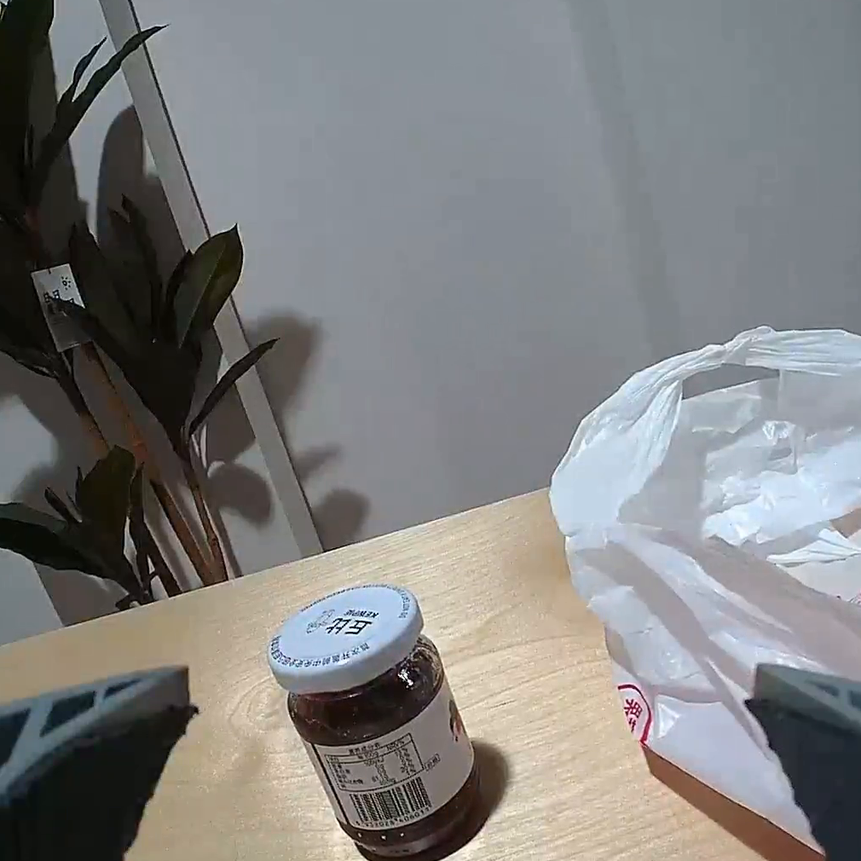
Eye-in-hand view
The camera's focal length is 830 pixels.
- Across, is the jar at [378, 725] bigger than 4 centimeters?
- Yes.
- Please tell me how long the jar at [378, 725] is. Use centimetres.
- Around 10 centimeters.
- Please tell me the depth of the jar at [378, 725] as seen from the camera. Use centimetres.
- Around 27 centimeters.
